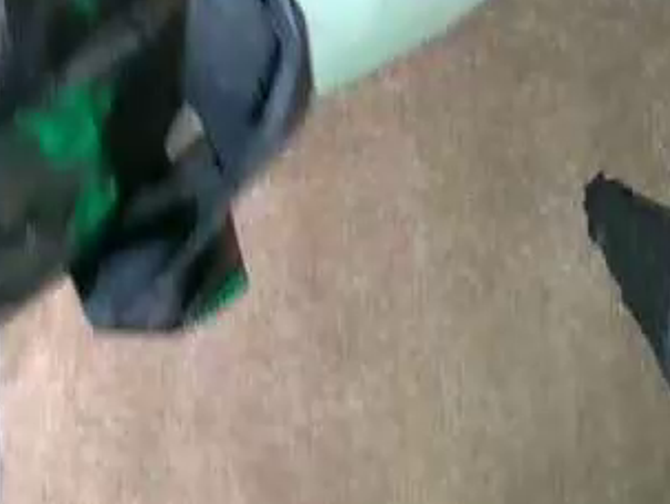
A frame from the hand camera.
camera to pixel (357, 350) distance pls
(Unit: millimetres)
548
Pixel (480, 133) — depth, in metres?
0.501
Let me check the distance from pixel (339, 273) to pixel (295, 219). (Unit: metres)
0.056
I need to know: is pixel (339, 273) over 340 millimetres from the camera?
yes
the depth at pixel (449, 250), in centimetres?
51.1
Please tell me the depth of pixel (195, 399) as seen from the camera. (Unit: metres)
0.643
